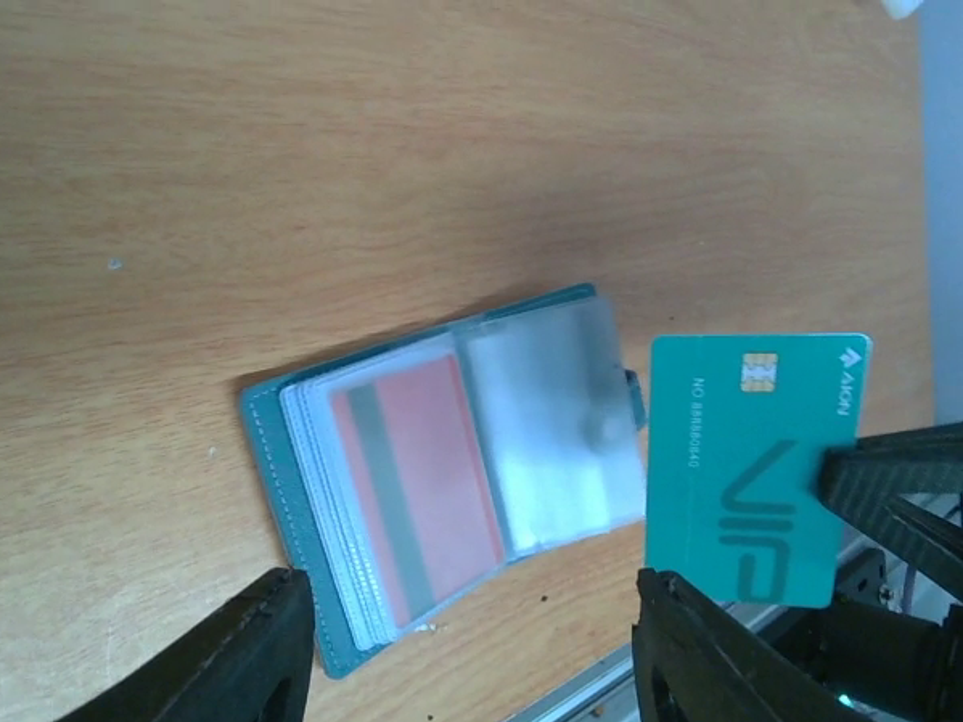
What's the lateral misalignment of the card holder at pixel (375, 426) relative to the jaws? Answer: 0.034 meters left
How far across, left or right, is the teal card at pixel (748, 409) from the jaws? Answer: 0.073 meters right
Please estimate how far the teal card at pixel (748, 409) lies ahead of the gripper tips along its pointing axis. Answer: 0.078 meters
Guess how far the card holder at pixel (375, 426) is from the lens. Answer: 0.211 meters
